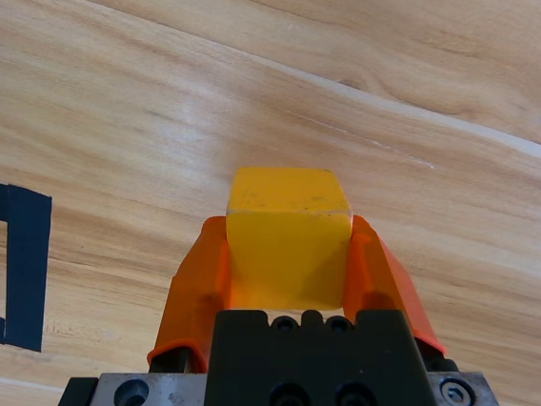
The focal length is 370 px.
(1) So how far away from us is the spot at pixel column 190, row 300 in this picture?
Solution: It's roughly 0.098 m from the lens.
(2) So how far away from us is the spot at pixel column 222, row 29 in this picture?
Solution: It's roughly 0.147 m from the lens.
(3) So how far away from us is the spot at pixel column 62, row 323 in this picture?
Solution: It's roughly 0.206 m from the lens.
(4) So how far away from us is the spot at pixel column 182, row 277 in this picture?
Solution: It's roughly 0.107 m from the lens.
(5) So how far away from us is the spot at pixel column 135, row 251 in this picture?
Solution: It's roughly 0.188 m from the lens.
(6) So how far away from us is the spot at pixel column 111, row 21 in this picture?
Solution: It's roughly 0.145 m from the lens.
